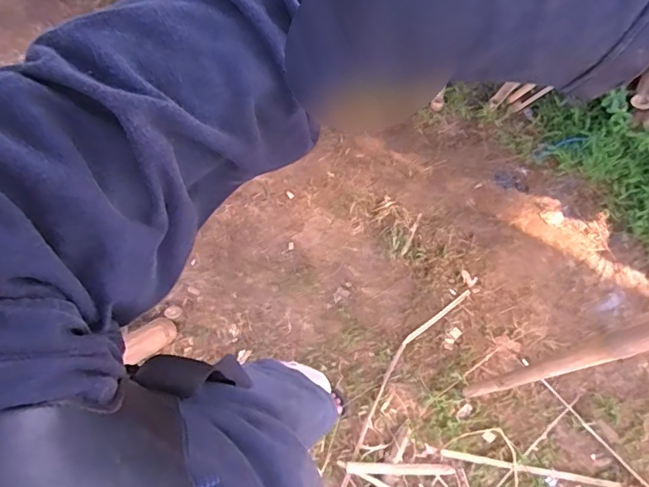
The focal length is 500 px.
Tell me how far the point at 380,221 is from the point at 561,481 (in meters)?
0.955

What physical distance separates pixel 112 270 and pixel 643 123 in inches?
78.80

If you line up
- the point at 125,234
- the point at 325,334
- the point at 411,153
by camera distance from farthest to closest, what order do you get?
the point at 411,153, the point at 325,334, the point at 125,234

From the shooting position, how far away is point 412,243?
1719 millimetres

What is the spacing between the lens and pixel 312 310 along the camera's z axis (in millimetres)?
1657

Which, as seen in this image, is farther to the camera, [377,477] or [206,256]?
[206,256]

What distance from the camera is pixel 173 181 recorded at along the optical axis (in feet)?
0.707

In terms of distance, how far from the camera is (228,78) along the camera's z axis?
0.731ft

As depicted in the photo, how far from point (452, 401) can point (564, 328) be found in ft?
1.432

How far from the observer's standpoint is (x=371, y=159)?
1.847 m

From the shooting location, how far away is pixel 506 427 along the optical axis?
148.9 cm

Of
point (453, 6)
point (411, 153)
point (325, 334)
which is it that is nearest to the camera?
point (453, 6)

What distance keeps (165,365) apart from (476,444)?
1.407 meters

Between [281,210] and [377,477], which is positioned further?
[281,210]

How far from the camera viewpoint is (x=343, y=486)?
1.452 meters

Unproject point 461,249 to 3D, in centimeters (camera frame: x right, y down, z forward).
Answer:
(47.5, 2.1, 172.7)

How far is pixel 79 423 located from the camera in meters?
0.189

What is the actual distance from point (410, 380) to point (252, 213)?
30.81 inches

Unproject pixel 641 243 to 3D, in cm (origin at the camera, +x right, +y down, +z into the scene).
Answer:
(109.0, -0.1, 171.8)

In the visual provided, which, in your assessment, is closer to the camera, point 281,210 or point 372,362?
point 372,362

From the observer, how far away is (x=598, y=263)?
1.692 m

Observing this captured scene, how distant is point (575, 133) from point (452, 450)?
3.946ft

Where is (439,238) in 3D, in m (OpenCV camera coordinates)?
(0.400, -0.019, 1.737)
